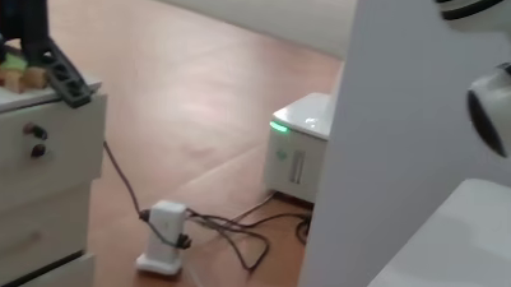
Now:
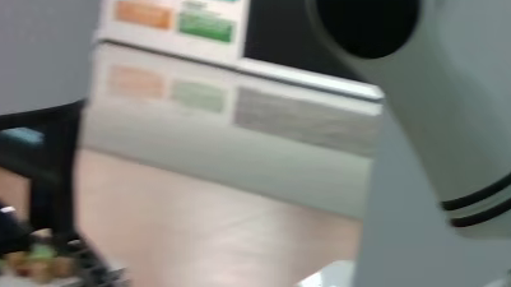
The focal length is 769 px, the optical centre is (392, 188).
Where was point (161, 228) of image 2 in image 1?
[131, 53]
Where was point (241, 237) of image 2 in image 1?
[214, 67]
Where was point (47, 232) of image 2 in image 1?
[17, 43]
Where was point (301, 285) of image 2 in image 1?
[276, 115]
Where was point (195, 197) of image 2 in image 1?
[165, 23]
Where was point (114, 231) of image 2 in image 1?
[82, 53]
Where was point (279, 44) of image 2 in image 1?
out of view
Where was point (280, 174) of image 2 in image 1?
[254, 4]
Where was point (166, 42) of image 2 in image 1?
out of view
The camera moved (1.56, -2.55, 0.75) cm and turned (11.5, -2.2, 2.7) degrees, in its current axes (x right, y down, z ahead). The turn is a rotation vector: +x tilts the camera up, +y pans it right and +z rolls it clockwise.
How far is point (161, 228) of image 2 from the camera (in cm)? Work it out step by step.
Same point in image 1: (131, 53)
Lens distortion: small
With the camera's turn undone = (131, 53) rotated by (-11.5, 2.2, -2.7) degrees = (164, 221)
Shift in y = 221 - 228 = -7 px, too small to triangulate
Depth by eye ≈ 307.8 cm
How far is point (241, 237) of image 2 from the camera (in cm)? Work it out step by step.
Same point in image 1: (214, 67)
Lens distortion: small
With the camera's turn undone = (214, 67) rotated by (-11.5, 2.2, -2.7) degrees = (245, 230)
Shift in y = 230 - 237 = -7 px, too small to triangulate
Depth by eye ≈ 318.7 cm
